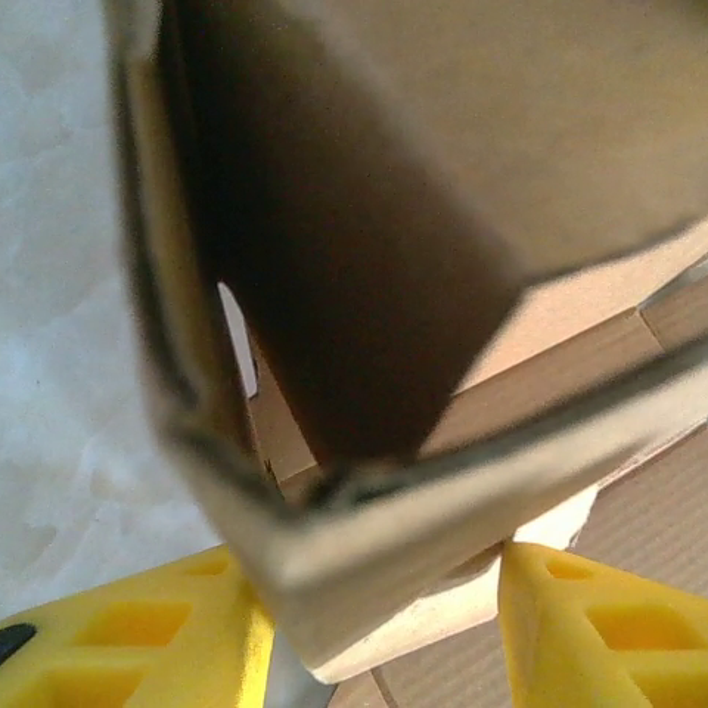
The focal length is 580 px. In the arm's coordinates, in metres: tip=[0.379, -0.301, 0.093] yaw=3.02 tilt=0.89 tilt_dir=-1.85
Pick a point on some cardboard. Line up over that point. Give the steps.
Cardboard: pixel (686, 524)
Where the gripper would land: (336, 589)
Gap right in the image ≈ 0.114 m
Gap up in the image ≈ 0.021 m
Image right, in the arm's axes = (cos(yaw), sin(yaw)) = (cos(3.02), sin(3.02)) = (-0.993, 0.121)
Image up, in the arm's axes = (-sin(yaw), cos(yaw)) = (-0.121, -0.993)
Move = gap right × image right + gap up × image up = 0.114 × (-0.993, 0.121) + 0.021 × (-0.121, -0.993) = (-0.116, -0.007) m
Goal = tip + move = (0.379, -0.301) + (-0.116, -0.007) = (0.263, -0.308) m
Distance to move = √((-0.116)² + (-0.007)²) = 0.116 m
Already lined up (within 0.02 m)? 0.116 ≥ 0.02, so no
